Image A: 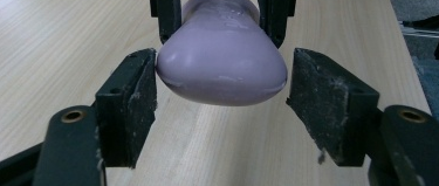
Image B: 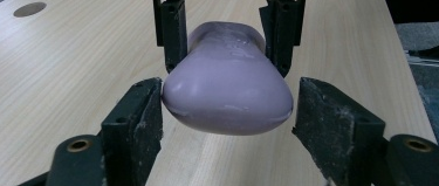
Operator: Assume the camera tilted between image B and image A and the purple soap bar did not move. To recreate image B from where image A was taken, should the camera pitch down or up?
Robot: up
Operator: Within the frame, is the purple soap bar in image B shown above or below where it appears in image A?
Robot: below
